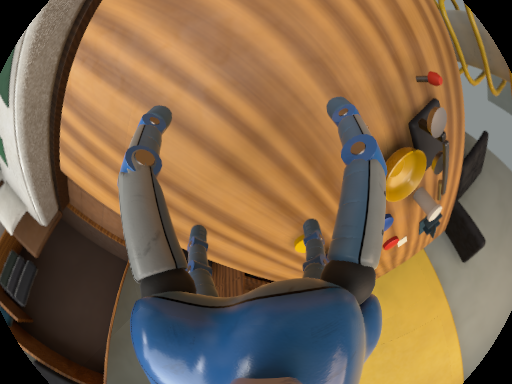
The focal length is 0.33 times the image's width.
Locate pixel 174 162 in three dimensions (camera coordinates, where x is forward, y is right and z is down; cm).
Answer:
(22.2, -11.7, -4.2)

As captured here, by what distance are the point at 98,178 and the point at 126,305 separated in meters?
2.567

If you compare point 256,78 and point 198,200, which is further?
point 198,200

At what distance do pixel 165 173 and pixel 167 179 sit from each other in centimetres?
1.1

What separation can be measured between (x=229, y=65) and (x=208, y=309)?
0.665 ft

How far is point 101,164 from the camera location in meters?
0.208

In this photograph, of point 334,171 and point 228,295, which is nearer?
point 334,171

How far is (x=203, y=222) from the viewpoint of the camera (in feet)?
1.004

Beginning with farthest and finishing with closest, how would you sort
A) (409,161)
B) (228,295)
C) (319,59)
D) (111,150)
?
(228,295)
(409,161)
(111,150)
(319,59)

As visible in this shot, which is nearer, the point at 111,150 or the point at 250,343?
the point at 250,343

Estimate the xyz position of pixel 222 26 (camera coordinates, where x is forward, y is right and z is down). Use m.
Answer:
(0.116, -0.035, -0.175)

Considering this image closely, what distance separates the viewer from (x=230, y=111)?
183 millimetres

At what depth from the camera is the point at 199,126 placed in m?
0.192

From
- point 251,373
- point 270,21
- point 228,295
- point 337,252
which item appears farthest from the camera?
point 228,295

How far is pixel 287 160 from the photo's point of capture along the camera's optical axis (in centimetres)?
23.1

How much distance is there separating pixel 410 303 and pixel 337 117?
1383mm

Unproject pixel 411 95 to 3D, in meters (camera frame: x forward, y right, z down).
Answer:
(0.154, 0.243, -0.151)

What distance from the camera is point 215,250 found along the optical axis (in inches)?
14.64

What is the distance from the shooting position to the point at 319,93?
17.1cm

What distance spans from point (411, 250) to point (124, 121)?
1.091 meters

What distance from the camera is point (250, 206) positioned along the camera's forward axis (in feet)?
0.932

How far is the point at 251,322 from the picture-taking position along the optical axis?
0.024 metres

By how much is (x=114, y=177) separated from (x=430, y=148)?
0.587 metres
